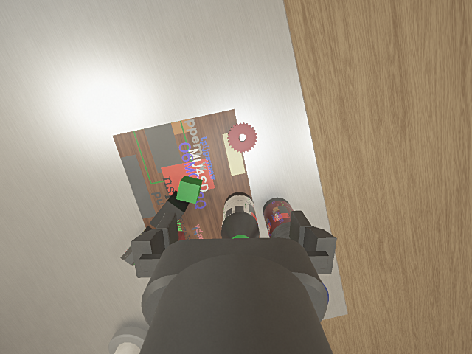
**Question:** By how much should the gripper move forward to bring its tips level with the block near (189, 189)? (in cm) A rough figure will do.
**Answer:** Roughly 16 cm ahead of the tips.

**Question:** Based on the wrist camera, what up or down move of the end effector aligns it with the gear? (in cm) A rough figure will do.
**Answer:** Jog 5 cm up.

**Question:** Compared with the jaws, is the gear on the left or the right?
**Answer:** Pretty sure it's right.

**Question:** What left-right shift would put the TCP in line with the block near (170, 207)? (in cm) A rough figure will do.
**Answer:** 10 cm to the left, roughly.

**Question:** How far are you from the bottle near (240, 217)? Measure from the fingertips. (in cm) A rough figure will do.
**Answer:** Estimated at 10 cm.

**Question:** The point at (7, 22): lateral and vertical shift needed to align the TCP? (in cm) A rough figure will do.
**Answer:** About 32 cm to the left and 21 cm up.

